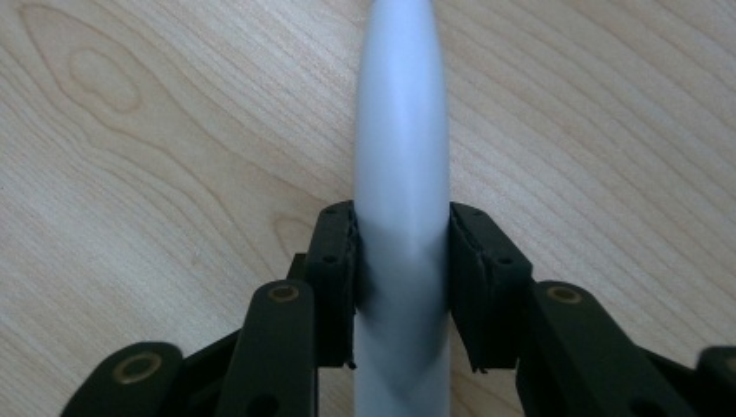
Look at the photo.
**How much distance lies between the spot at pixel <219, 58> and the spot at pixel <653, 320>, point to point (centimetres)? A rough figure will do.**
15

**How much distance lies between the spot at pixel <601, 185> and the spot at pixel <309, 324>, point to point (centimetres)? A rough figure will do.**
10

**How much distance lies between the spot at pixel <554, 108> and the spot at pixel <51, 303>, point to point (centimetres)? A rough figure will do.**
16

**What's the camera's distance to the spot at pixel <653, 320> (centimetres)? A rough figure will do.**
11

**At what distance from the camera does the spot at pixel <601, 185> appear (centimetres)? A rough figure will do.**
11

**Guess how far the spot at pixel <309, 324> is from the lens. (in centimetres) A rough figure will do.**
6

